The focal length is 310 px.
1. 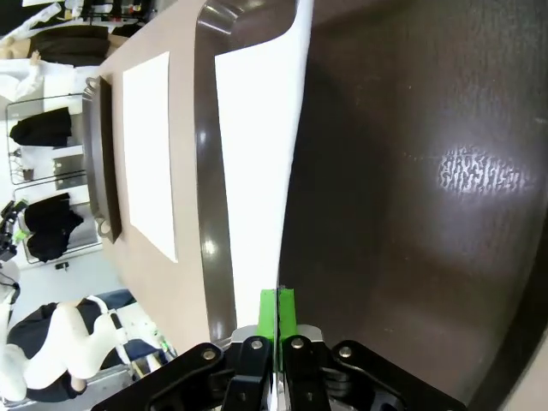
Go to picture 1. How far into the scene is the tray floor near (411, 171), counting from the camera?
It's roughly 16.0 cm from the lens.
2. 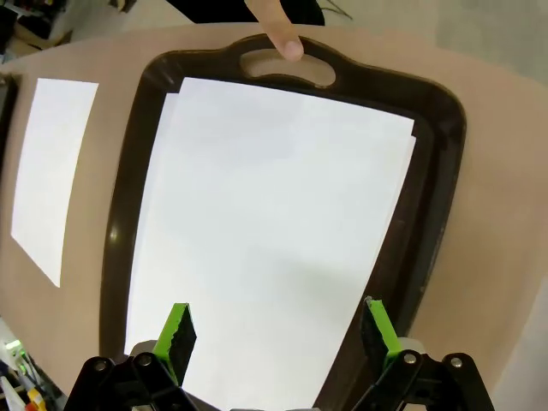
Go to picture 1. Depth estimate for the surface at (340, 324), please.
Close to 22.3 cm.
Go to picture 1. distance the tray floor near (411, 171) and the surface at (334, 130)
It comes to 5.9 cm.
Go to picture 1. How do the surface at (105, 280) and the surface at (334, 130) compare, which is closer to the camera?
It looks like the surface at (334, 130) is nearer.
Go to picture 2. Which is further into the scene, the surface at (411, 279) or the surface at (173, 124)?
That's the surface at (173, 124).
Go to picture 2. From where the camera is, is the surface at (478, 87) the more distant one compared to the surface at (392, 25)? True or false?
False
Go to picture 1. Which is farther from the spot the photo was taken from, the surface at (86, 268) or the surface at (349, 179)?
The surface at (86, 268) is more distant.
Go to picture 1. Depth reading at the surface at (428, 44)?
Close to 13.3 cm.
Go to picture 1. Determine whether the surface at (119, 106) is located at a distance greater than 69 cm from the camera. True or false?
False
